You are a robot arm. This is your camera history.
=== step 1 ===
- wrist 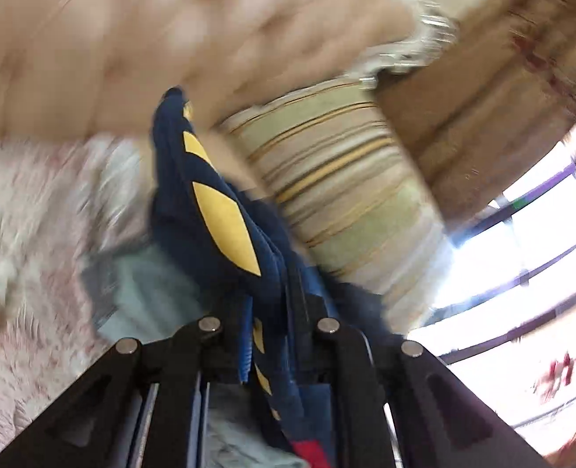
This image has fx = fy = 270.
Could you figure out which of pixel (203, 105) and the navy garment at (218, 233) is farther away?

pixel (203, 105)

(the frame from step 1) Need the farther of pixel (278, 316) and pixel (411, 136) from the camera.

pixel (411, 136)

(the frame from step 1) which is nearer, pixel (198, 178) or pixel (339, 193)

pixel (198, 178)

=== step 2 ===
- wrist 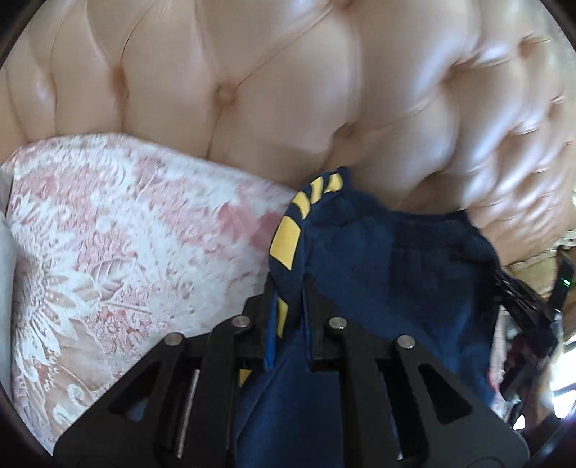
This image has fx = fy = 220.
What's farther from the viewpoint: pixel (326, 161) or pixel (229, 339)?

pixel (326, 161)

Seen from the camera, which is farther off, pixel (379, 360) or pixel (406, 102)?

pixel (406, 102)

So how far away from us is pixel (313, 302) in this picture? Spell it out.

nine centimetres

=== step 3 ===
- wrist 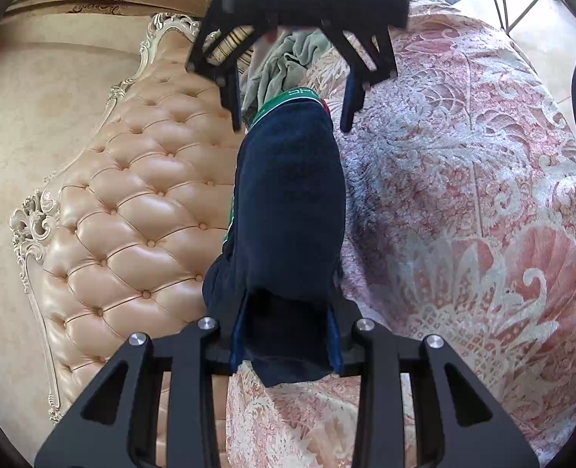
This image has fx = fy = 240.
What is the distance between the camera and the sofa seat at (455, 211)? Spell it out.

ten centimetres

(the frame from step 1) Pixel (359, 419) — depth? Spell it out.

five centimetres

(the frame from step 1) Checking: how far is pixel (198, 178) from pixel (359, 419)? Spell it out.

ten centimetres

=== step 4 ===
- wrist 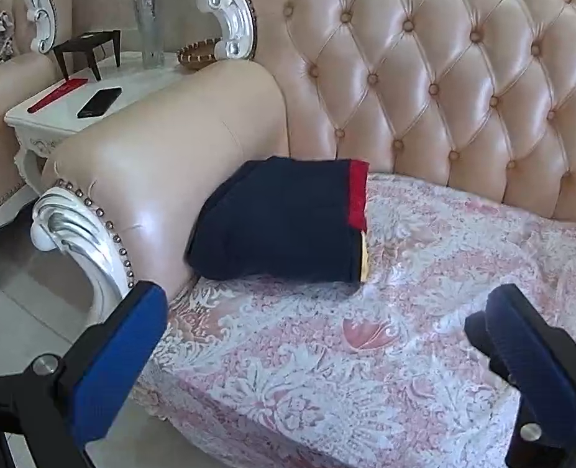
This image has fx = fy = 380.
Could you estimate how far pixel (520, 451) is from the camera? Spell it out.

eight centimetres

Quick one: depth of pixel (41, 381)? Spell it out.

seven centimetres

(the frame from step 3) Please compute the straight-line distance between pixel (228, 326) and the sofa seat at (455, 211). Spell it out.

twelve centimetres

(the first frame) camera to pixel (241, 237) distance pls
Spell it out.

eleven centimetres

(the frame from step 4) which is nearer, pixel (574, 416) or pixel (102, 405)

pixel (574, 416)

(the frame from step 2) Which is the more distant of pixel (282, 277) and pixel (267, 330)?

pixel (282, 277)

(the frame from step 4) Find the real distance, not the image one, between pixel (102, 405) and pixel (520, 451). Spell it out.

eleven centimetres

